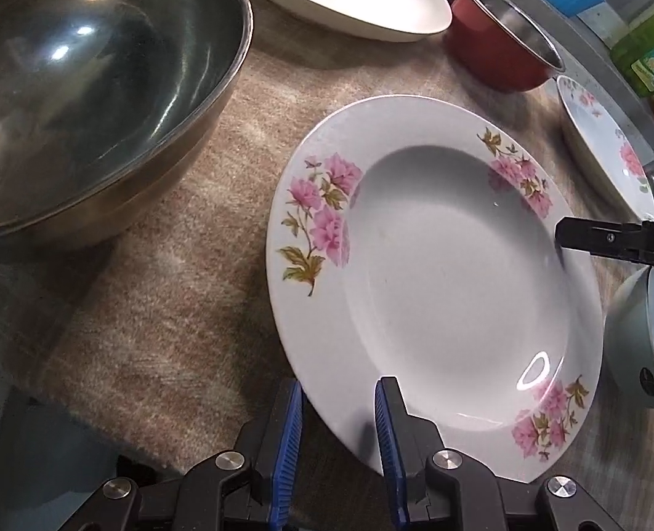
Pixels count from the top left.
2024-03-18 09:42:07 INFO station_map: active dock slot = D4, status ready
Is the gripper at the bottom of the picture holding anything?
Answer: No, its two jaws are open with nothing gripped between them.
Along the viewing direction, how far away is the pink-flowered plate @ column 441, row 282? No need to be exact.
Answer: Roughly 7 in
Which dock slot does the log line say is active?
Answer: D4
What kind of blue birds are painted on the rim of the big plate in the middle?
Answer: The rim has pink flowers with green and brown leaves, not blue birds.
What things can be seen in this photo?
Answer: Floral plates, a steel bowl, a red bowl, a white dish, a pale cup, a black handle, gripper jaws
